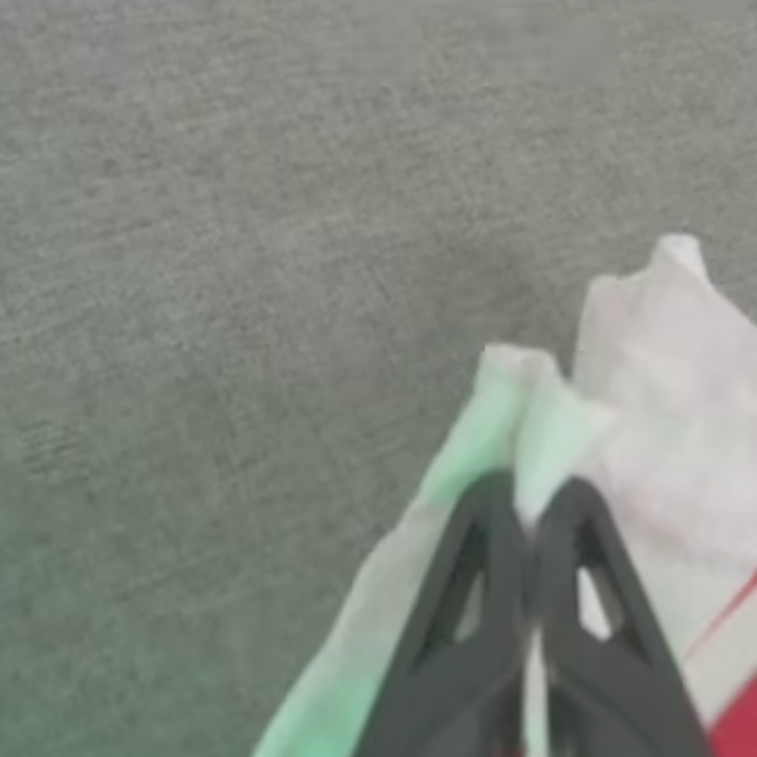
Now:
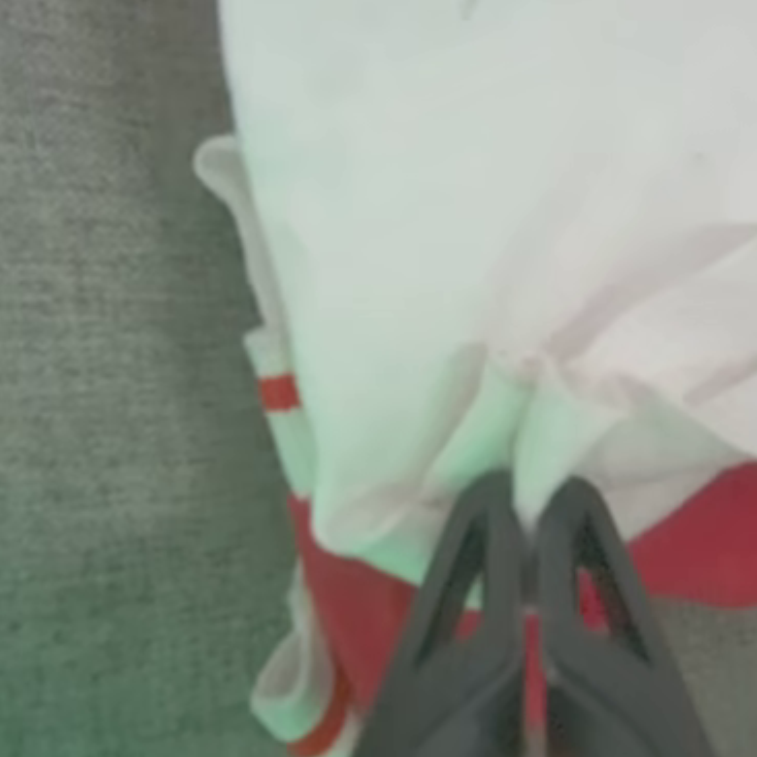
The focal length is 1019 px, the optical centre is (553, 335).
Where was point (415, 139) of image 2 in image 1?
out of view
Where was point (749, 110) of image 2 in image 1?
out of view
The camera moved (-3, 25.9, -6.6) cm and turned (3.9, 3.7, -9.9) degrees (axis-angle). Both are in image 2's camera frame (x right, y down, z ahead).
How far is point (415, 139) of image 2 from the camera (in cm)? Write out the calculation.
Same point in image 1: out of view, so can't triangulate
Depth by eye ≈ 13.4 cm
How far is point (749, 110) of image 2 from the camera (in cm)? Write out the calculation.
Same point in image 1: out of view, so can't triangulate
Depth by eye ≈ 16.7 cm
